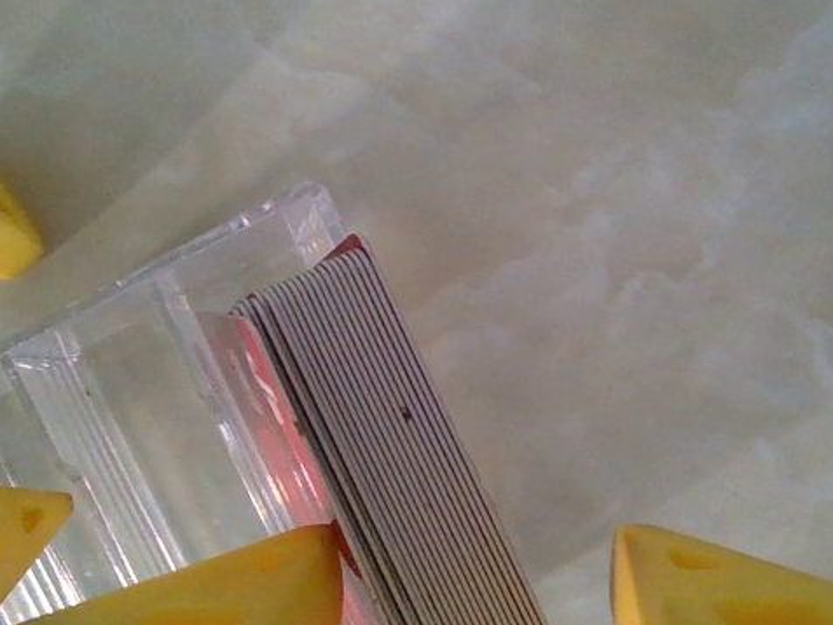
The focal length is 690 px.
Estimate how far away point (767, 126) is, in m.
0.166
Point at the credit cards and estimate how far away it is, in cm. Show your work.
Pixel: (414, 460)
Edge pixels: (348, 532), (473, 470)
Span in pixels = sqrt((473 - 348)**2 + (532 - 470)**2) = 140 px
Real span ~ 1.8 cm
Depth = focal length * real span / span in pixels = 690 * 1.8 / 140 = 8.9 cm
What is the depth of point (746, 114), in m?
0.166
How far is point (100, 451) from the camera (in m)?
0.174
